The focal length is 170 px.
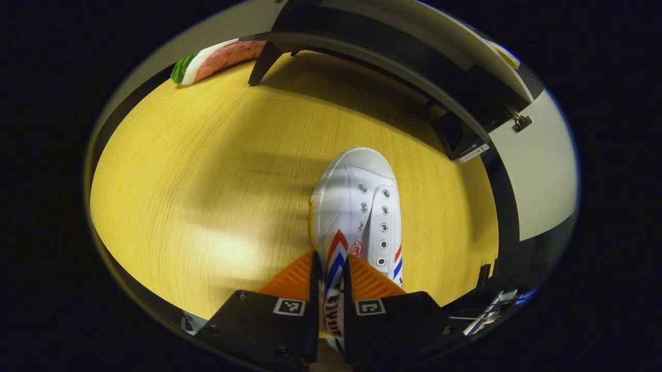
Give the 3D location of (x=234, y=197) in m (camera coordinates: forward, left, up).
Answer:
(0.148, 0.099, -0.010)

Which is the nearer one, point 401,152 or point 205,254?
point 205,254

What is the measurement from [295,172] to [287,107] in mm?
122

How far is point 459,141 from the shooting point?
265mm

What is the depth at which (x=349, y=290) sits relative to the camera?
3.63 inches

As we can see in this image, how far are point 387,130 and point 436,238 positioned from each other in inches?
8.56

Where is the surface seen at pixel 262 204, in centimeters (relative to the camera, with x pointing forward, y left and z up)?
(15.6, 6.9, -1.8)

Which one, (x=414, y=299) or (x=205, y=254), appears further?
(x=205, y=254)

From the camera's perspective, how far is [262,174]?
166 millimetres

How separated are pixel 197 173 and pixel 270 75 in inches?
9.92

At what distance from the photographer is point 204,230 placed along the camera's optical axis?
0.415 ft

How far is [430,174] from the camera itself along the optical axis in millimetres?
253

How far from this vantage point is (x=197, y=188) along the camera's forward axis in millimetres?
136

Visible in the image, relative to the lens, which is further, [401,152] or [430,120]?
[430,120]

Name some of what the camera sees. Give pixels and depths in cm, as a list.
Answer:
- yellow wooden floor (207, 181): 14.3 cm

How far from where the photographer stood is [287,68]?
0.843 feet

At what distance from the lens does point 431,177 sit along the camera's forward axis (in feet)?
0.822

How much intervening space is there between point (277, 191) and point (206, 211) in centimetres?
8.3
